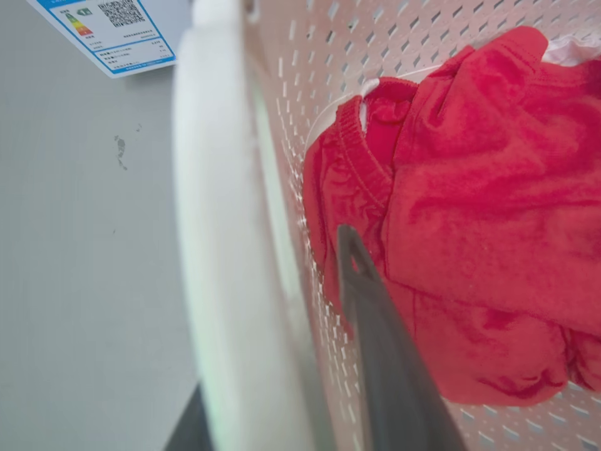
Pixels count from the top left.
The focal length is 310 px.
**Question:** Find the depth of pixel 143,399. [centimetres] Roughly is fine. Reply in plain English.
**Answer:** Pixel 143,399 lies at roughly 35 cm from the camera.

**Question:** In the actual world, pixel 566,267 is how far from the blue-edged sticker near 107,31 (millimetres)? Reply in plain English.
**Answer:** The blue-edged sticker near 107,31 lies at a distance from pixel 566,267 of about 418 mm.

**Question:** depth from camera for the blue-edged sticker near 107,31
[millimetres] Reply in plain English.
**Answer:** Along the camera's viewing axis, the blue-edged sticker near 107,31 is 298 mm out.

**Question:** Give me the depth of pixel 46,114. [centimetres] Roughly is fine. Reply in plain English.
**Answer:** The estimated depth of pixel 46,114 from the camera is 41 cm.

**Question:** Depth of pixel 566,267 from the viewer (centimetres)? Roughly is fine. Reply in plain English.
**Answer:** The distance between the lens and pixel 566,267 is 15 cm.

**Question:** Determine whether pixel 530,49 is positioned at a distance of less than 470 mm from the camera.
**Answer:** Yes.

